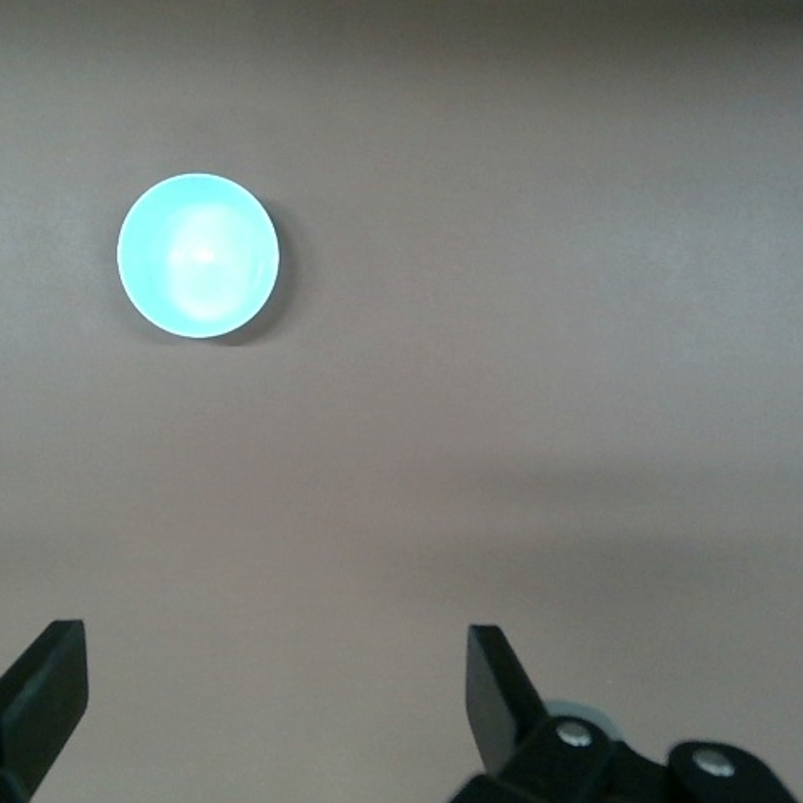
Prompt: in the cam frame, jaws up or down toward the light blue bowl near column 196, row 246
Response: Up.

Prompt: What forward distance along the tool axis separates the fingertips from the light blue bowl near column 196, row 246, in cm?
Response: 37.0 cm.

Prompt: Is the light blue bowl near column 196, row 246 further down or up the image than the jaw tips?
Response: Up.

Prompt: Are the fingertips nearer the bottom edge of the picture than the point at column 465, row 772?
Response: No.

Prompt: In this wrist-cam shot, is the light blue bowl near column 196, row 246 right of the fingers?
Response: No.

